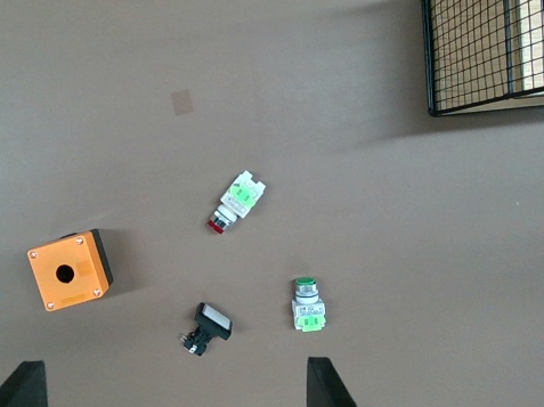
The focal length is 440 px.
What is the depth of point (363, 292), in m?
0.58
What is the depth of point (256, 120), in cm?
56.3
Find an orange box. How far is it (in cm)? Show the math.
Location: (71, 266)
Endpoints: (37, 282), (106, 258)
Apparent size = √((106 - 37)² + (282 - 258)²) = 73 px
Real size ≈ 8.5 cm
Distance from the camera = focal length × real size / apparent size = 440 × 8.5 / 73 = 51.2 cm
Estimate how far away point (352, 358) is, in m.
0.59
